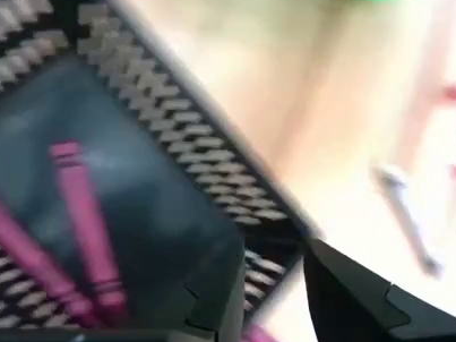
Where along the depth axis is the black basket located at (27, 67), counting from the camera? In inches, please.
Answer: 6 inches
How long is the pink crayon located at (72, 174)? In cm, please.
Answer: 9 centimeters
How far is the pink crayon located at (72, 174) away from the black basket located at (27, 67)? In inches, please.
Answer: 2 inches
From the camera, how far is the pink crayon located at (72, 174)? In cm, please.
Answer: 17 centimeters
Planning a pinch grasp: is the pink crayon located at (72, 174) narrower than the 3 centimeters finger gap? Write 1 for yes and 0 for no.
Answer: 1
